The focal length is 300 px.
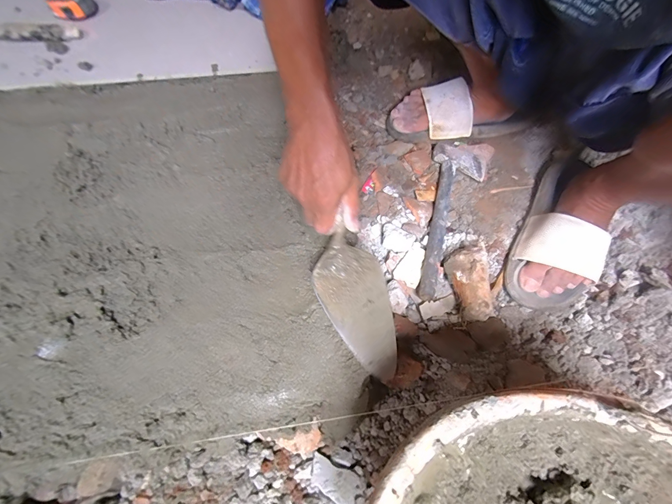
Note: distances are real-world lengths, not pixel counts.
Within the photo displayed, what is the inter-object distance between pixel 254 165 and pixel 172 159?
13.2 cm

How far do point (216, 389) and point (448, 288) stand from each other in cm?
33.8

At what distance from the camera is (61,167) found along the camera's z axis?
46.1cm

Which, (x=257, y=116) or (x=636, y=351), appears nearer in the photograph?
(x=636, y=351)

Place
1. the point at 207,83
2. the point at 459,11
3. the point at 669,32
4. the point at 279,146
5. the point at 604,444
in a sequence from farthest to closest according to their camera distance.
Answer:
the point at 207,83, the point at 279,146, the point at 459,11, the point at 604,444, the point at 669,32

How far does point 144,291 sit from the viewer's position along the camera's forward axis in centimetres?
38.3

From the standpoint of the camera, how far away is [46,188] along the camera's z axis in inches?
17.59

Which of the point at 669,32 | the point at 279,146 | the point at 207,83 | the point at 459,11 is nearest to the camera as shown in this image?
the point at 669,32

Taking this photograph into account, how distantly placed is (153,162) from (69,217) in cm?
13.9

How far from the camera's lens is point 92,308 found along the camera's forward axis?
36.8 centimetres

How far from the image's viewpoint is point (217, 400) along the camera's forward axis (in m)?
0.333

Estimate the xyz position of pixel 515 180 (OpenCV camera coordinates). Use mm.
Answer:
(314, -125, 516)

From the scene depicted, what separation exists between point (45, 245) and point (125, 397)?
251mm

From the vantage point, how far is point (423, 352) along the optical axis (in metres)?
0.401

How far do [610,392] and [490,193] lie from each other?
31.8 cm

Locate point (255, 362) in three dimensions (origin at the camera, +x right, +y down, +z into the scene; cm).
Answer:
(-9.5, 13.1, 35.0)

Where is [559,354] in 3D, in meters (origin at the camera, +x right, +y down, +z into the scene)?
(0.304, 0.140, 0.401)

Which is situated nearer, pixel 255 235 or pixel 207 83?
pixel 255 235

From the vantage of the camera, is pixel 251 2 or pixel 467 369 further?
pixel 251 2

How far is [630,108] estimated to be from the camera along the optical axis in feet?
0.919

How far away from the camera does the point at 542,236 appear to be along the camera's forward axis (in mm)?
419

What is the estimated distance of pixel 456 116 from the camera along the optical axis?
0.500m

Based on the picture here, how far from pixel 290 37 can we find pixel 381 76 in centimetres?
36.5
